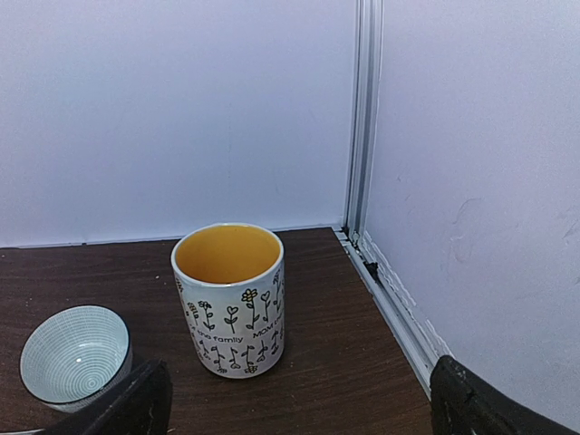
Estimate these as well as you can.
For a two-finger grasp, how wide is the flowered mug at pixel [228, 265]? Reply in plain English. About 7.9cm across.
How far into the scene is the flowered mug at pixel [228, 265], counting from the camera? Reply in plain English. The depth is 27.6cm.
